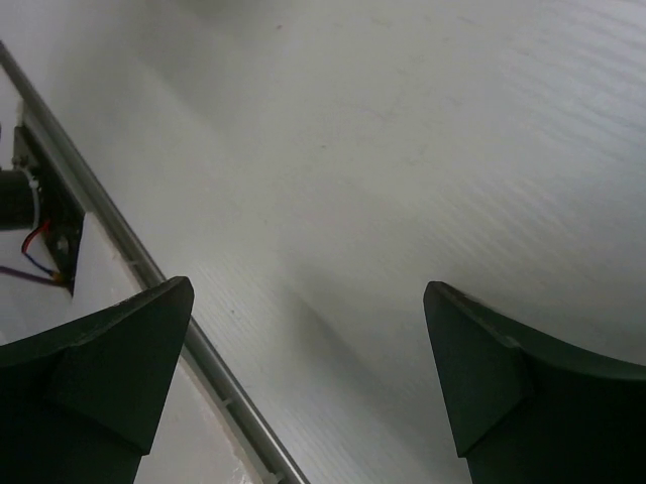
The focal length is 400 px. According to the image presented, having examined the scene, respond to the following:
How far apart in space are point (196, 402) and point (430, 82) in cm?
24.9

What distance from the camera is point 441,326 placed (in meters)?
0.132

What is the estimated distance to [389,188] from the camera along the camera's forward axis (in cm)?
15.8

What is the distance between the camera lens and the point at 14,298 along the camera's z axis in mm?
574

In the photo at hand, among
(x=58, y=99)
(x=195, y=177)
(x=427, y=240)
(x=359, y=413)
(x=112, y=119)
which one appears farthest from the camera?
(x=58, y=99)

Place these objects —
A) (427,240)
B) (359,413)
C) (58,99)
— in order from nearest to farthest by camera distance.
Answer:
(427,240)
(359,413)
(58,99)

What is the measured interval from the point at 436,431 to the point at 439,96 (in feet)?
0.423

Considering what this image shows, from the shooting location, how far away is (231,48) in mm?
208

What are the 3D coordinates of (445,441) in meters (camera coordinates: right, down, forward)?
(0.049, 0.077, 0.156)

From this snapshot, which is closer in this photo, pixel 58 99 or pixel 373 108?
pixel 373 108

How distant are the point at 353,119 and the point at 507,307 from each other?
9.4 cm

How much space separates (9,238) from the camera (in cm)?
49.1

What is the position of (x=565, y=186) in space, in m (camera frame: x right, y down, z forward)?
(0.073, -0.019, 0.118)

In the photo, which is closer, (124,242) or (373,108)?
(373,108)

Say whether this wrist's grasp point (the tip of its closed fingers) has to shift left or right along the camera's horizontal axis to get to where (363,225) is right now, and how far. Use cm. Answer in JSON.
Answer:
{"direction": "right", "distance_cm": 2.3}

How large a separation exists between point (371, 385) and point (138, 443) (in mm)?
99

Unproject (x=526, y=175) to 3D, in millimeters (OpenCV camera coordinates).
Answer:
(64, -23, 125)

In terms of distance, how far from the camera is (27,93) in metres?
0.439

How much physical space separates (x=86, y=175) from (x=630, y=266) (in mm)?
406

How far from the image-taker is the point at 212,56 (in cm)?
21.9

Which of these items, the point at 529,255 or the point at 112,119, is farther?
the point at 112,119

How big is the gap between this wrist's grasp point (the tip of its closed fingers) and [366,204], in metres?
0.046

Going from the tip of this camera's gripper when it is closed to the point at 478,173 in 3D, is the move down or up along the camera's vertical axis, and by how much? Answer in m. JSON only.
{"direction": "up", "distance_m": 0.042}

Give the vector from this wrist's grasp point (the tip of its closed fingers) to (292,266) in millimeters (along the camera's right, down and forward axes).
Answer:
(-9, -7, 51)

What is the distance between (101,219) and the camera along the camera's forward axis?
351 millimetres

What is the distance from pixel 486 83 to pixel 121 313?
13.2cm

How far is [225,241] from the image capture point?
234 mm
